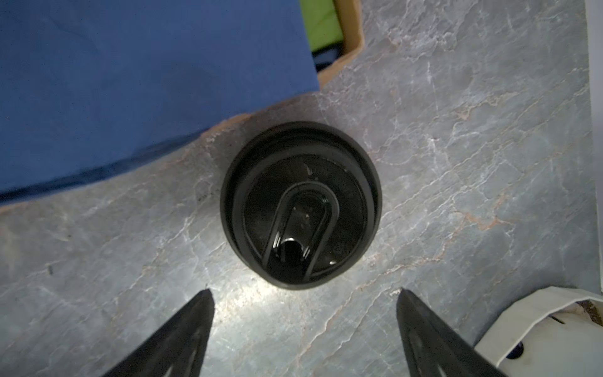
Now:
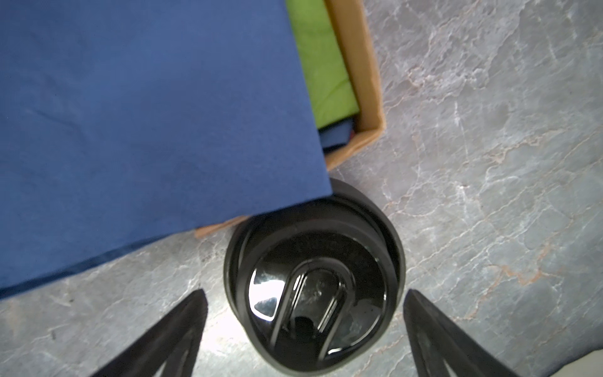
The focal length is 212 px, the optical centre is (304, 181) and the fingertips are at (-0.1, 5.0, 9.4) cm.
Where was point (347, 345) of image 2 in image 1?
[330, 264]
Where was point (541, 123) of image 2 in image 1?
[499, 85]
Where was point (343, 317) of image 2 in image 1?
[327, 239]
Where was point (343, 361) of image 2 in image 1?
[326, 277]
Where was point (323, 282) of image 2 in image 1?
[311, 207]
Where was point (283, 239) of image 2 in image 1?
[275, 162]
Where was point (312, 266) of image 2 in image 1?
[301, 189]
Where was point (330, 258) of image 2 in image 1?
[317, 182]
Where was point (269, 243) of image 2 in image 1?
[263, 167]
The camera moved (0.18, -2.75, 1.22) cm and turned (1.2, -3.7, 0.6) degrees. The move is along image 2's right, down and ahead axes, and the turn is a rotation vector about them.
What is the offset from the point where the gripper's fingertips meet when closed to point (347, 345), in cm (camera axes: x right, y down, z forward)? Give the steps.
In image 1: (330, 264)
Lens distortion: small
With the camera's turn undone = (330, 264) rotated by (-1.2, 3.7, -0.6) degrees = (345, 270)
Disparity in y = 270 - 345 = -75 px
Pixels from centre = 270 - 181 = 89 px
Depth = (focal length · move down - pixels from centre · move ahead) / disparity = (212 · (-2.75) - 89 · 1.22) / (-75) = (-583 - 108.58) / (-75) = -691.58 / (-75) = 9.2 cm
Right of the camera ≈ 1.9 cm
Down from the camera ≈ 6.7 cm
Offset = (right, down, depth) - fingertips = (1.9, 6.7, 9.2) - (-0.1, 5.0, 9.4) = (2.0, 1.7, -0.2) cm
Between the fingers? maybe
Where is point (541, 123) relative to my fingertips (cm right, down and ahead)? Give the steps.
In image 1: (499, 85)
Lens distortion: small, but non-square pixels can throw off triangulation
Depth by eye ≈ 12.4 cm
Right of the camera ≈ 13.9 cm
Down from the camera ≈ -3.2 cm
Offset = (right, down, depth) - fingertips = (13.9, -3.2, 12.4) - (-0.1, 5.0, 9.4) = (14.0, -8.2, 3.0) cm
Between the fingers? no
